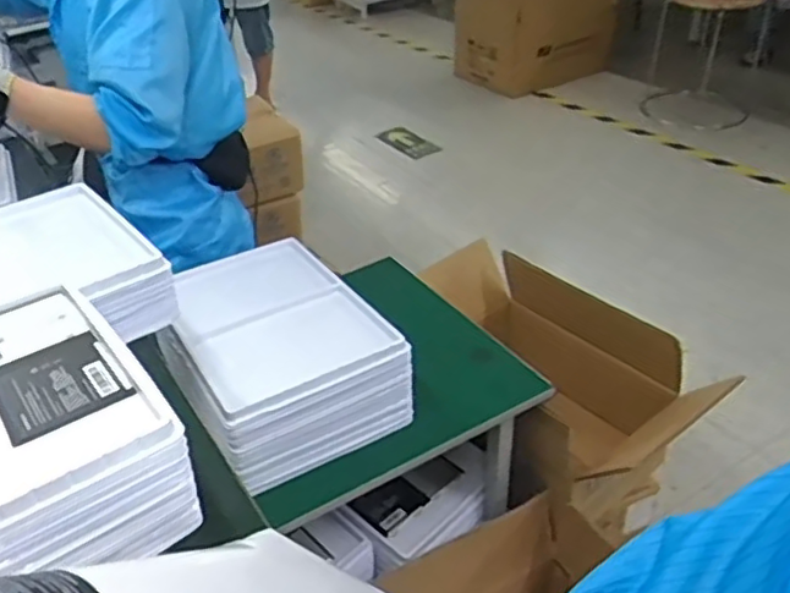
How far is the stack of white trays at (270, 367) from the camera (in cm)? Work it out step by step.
Endpoints: (237, 254), (335, 459)
Physical size ≈ 30.0 cm
Apparent size = √((335 − 237)² + (459 − 254)²) = 227 px
Focal length ≈ 730 px
Depth = focal length × physical size / apparent size = 730 × 30.0 / 227 = 96.5 cm
